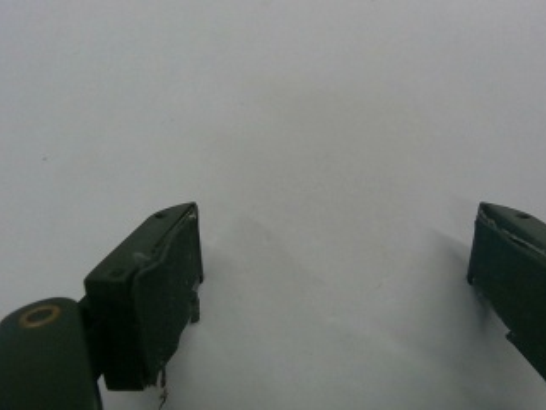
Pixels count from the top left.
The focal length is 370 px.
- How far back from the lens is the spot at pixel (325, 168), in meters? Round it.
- 0.13 meters
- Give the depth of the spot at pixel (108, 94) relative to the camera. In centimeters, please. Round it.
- 15 centimeters
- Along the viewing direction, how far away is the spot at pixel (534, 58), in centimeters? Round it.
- 16 centimeters
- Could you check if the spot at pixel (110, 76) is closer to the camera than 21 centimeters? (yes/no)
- yes
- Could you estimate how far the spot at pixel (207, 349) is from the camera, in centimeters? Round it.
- 11 centimeters
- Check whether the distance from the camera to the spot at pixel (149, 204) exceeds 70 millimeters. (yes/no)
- yes
